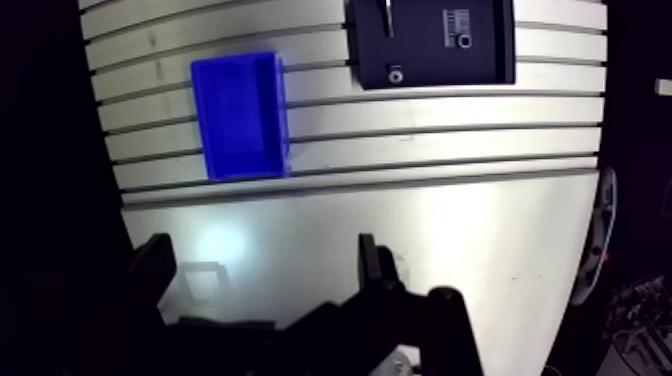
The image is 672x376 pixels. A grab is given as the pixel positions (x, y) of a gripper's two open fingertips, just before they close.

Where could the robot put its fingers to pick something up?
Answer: [[190, 114], [228, 111]]

